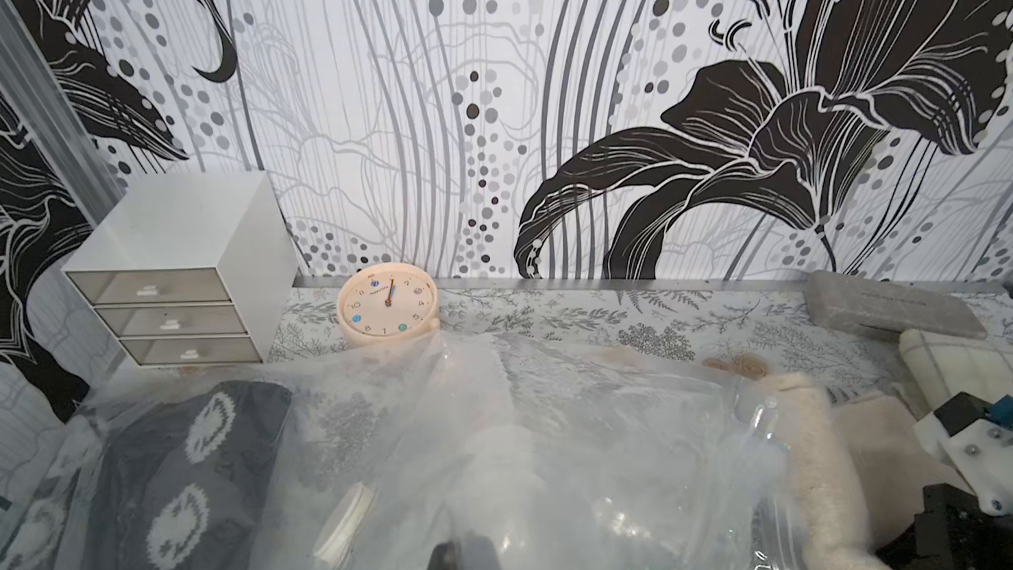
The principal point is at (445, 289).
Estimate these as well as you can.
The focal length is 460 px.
### Relative to the camera, what is the 3D location of the dark patterned knit? Give three values in cm along the axes x right, y forward, z up.
[-25.0, 41.3, -16.0]

### Determine the 3D coordinates of the round clock in the camera frame, defined as x right, y forward, z up, and express them in cm.
[-8.2, 56.2, -1.5]

